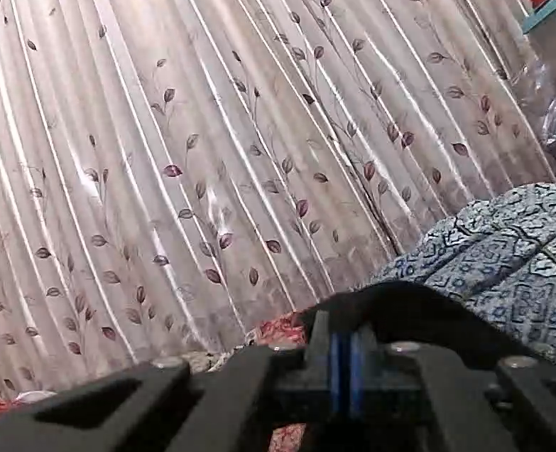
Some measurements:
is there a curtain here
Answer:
yes
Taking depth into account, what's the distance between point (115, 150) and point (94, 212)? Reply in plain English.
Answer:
It's about 0.18 meters.
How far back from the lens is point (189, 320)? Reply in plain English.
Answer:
About 1.35 meters.
